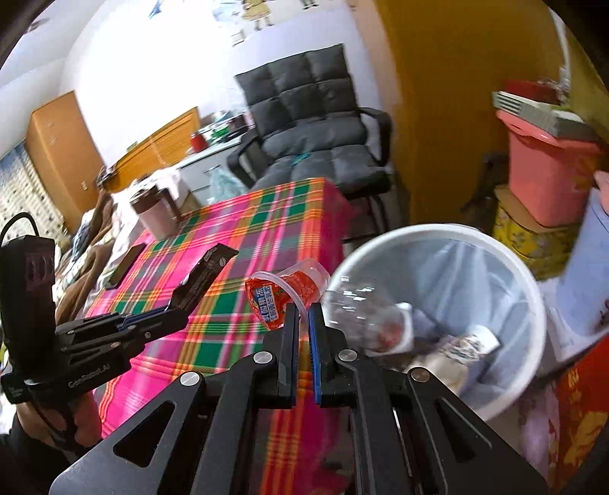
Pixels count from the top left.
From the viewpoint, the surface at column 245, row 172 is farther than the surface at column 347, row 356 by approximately 26.5 in.
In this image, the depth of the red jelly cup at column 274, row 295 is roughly 5.1 in.
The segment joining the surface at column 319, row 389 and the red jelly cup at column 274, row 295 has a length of 2.7 in.
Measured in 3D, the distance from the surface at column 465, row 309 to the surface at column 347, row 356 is 11.4 in.
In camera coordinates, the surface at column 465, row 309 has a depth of 10.3 in.
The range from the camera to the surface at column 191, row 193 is 44.2 in.
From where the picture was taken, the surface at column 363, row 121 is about 29.6 in away.
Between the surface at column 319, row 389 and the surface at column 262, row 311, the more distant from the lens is the surface at column 262, row 311.
